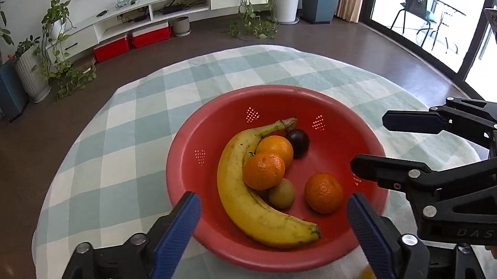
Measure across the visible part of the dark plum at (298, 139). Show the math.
Actual size ≈ 3.4 cm
Edges: (294, 128), (304, 156)
Size in pixels = √((304 - 294)² + (156 - 128)²) = 30 px
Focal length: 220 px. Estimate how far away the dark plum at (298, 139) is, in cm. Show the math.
Depth = focal length · actual size / size in pixels = 220 · 3.4 / 30 = 24.9 cm
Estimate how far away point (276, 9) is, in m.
1.771
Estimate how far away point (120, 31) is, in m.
1.289
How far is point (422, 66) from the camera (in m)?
1.638
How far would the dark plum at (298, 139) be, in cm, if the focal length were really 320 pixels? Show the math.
Depth = focal length · actual size / size in pixels = 320 · 3.4 / 30 = 36.3 cm
